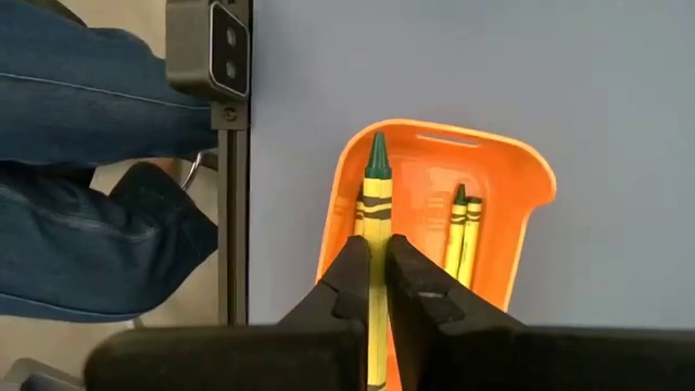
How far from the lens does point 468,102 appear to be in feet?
0.73

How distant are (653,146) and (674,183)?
0.03 m

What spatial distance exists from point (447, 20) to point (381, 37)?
42mm

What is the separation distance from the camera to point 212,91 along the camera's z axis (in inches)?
7.40

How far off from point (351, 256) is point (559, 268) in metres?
0.20

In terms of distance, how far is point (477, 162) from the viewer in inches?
8.26

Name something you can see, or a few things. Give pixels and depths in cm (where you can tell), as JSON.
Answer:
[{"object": "yellow crayon", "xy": [376, 254]}, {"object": "orange tray", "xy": [521, 185], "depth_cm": 18.5}]

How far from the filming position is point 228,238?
238 mm

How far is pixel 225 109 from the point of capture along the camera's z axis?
0.742 feet

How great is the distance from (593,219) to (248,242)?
0.22 m

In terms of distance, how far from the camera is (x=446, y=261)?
218 mm

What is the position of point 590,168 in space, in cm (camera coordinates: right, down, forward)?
(15.1, -1.6, 21.8)

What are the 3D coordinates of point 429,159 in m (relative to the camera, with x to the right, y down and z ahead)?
(0.051, -0.022, 0.219)

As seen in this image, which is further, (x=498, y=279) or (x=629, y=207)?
(x=629, y=207)

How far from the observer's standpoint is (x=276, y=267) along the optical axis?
24.0cm

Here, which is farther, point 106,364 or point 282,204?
point 282,204

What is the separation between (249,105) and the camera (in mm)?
231
